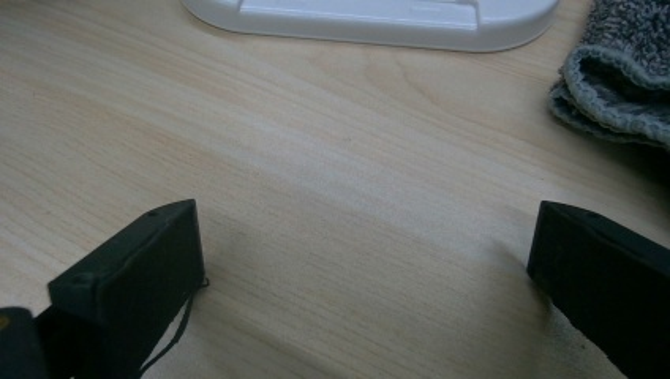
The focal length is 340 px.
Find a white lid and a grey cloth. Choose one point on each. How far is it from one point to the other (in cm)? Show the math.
White lid: pixel (471, 26), depth ≈ 13.0 cm
Grey cloth: pixel (610, 92), depth ≈ 10.2 cm
Gap across the image ≈ 4.5 cm
Depth gap = 13.0 - 10.2 = 2.8 cm
Distance = √(gap across the image² + depth gap²) = √(4.5² + 2.8²) = 5.3 cm
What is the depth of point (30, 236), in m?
0.10
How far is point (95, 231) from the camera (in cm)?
10.4
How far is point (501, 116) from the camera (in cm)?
12.3
